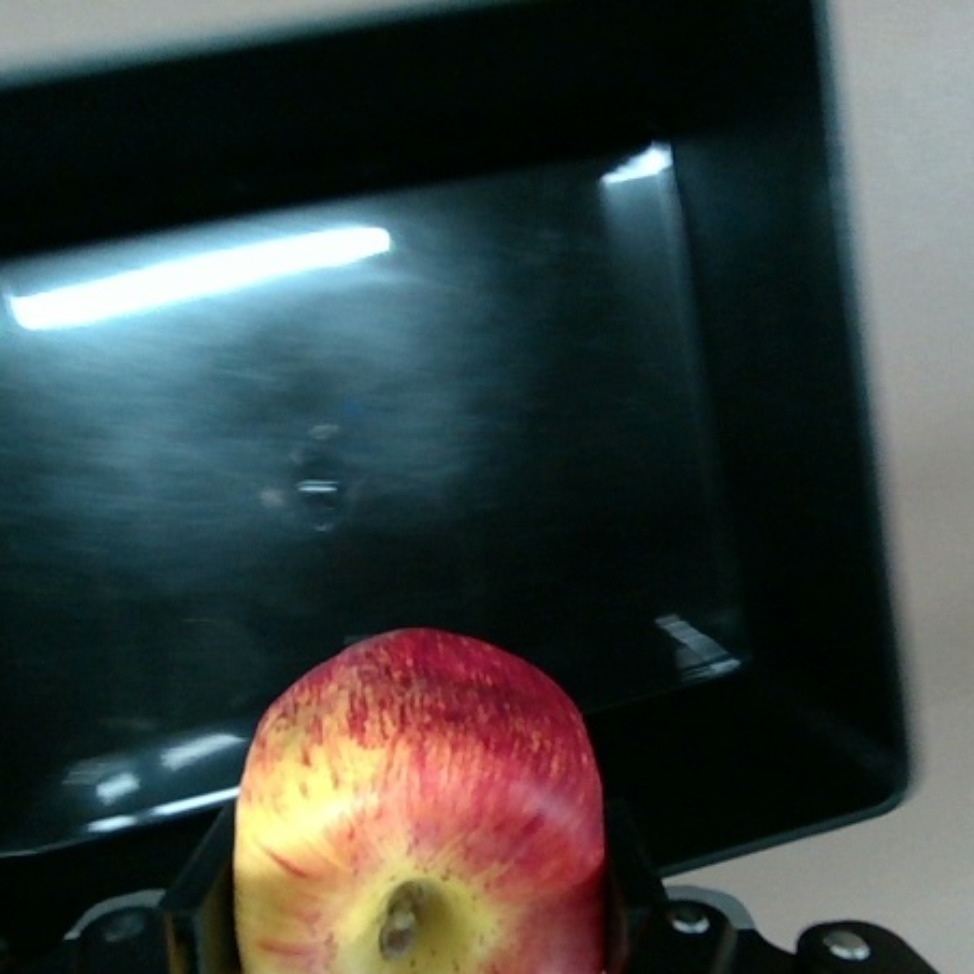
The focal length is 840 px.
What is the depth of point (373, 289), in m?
0.29
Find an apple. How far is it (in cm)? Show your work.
Position in the image: (422, 839)
Endpoints: (235, 829), (605, 829)
Size in the image = 605 − 235 = 370 px
Actual size ≈ 6.2 cm
Depth = focal length × actual size / size in the image = 840 × 6.2 / 370 = 14.1 cm
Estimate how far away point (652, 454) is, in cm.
32.1
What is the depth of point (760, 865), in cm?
36.1
